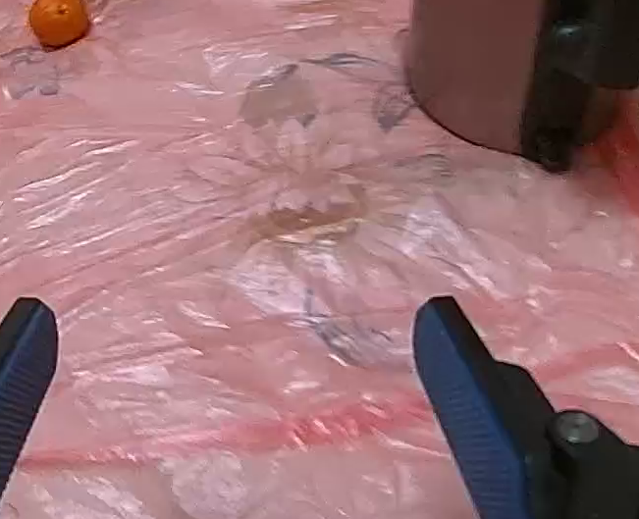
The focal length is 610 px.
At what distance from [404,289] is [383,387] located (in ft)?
0.162

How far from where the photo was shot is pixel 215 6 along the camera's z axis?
0.404 m

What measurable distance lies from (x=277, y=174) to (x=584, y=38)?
0.163 meters

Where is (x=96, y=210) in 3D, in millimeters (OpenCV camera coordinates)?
(-112, -23, 291)

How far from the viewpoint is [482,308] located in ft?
0.825

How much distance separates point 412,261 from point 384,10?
0.216 metres

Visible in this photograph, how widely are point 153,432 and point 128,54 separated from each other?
10.64 inches

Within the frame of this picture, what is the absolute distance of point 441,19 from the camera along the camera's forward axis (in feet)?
0.995

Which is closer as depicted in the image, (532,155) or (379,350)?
(379,350)

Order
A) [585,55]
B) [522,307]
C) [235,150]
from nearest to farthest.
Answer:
[585,55] → [522,307] → [235,150]

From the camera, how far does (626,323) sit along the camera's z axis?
23.8 cm

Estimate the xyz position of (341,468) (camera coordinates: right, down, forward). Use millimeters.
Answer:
(9, 74, 205)

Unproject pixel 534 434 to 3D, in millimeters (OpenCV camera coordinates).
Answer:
(32, 26, 82)

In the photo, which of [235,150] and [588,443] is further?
[235,150]

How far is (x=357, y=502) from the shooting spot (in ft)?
0.645

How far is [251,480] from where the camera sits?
0.665ft

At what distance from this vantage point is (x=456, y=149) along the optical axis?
1.059ft

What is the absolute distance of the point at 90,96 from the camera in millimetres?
351

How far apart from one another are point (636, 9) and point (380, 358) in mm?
168

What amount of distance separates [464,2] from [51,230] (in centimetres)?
24.1

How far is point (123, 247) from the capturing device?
276mm

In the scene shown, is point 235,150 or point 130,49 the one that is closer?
point 235,150

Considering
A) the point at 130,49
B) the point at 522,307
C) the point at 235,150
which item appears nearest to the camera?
the point at 522,307
